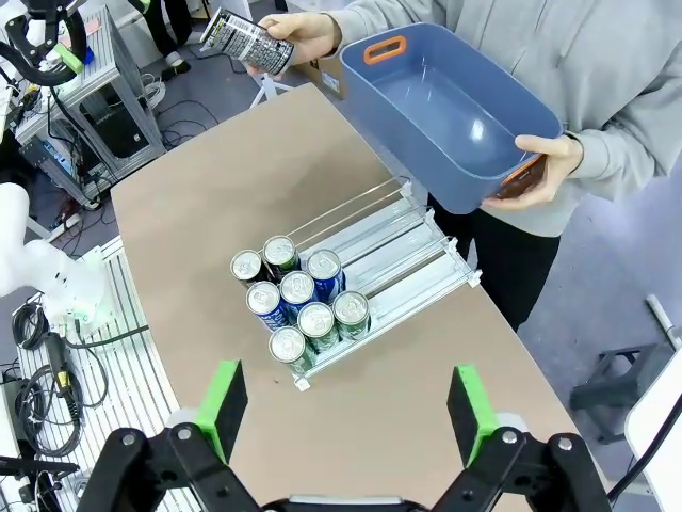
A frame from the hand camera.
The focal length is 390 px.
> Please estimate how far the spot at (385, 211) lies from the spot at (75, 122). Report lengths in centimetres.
154.9 centimetres
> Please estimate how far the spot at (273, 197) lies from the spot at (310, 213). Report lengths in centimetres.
9.2 centimetres
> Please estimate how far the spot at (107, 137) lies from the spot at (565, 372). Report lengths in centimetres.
268.6 centimetres
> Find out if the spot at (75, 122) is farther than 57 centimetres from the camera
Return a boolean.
true
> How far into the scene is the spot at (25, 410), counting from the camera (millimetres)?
721 millimetres
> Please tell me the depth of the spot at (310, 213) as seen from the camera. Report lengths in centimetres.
77.3 centimetres
